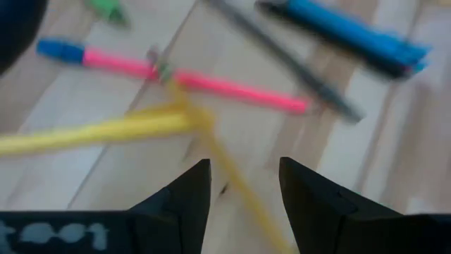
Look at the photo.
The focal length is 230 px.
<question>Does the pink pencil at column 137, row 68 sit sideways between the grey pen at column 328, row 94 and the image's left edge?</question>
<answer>yes</answer>
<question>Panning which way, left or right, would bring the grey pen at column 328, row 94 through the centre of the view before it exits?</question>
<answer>right</answer>
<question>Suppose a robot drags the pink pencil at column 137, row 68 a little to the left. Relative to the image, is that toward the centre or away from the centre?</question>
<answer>away from the centre</answer>
